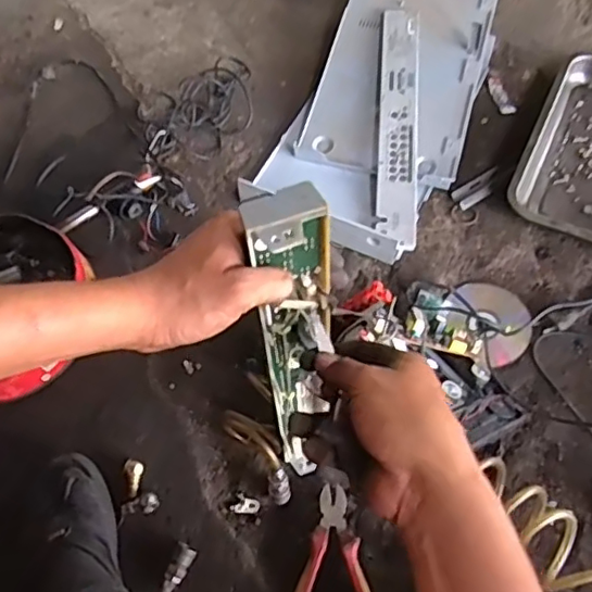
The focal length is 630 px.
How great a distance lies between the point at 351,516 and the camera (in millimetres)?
710

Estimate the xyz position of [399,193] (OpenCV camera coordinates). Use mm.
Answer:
(144, -143, 874)

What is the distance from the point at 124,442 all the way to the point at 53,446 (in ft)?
0.288

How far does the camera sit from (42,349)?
0.366m

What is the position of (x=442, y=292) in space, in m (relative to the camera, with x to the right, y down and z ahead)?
(0.193, -0.005, 0.827)

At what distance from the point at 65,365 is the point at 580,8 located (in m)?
1.005

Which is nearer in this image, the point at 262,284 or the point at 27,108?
the point at 262,284

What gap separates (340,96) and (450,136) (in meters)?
0.181

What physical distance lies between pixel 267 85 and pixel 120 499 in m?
0.645

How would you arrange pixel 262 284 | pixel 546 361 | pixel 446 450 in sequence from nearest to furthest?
pixel 446 450, pixel 262 284, pixel 546 361

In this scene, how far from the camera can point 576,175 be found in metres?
0.888

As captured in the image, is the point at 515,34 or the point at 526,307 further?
the point at 515,34

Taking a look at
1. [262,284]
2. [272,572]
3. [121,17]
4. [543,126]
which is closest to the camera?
[262,284]

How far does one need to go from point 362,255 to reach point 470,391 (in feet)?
0.779

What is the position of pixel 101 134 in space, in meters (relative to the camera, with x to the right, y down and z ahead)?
(-0.298, -0.248, 0.959)

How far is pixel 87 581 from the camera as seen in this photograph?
2.029 feet

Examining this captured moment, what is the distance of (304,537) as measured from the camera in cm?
68.5

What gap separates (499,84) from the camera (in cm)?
99.0

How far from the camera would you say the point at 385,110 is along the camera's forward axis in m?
0.923

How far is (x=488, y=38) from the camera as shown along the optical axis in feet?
3.138

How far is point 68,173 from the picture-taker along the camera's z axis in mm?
944

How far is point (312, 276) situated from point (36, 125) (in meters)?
0.720
